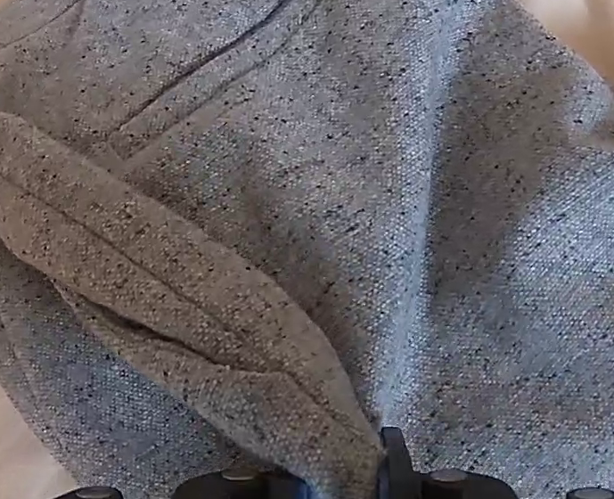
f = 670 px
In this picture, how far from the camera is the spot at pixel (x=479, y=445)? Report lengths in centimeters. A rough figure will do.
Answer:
16 cm from the camera.
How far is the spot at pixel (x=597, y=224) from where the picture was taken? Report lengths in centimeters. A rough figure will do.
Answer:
It's about 18 cm away.
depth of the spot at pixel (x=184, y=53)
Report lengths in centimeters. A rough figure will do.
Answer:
Somewhere near 20 cm.
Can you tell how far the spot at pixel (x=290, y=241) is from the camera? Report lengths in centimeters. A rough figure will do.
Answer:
Around 17 cm.
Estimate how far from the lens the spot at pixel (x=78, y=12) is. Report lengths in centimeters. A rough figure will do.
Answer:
It's roughly 21 cm from the lens.
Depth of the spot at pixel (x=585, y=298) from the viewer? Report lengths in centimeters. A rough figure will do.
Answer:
17 cm, roughly.
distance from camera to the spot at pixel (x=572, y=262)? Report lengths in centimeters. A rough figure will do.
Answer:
Looks like 18 cm.
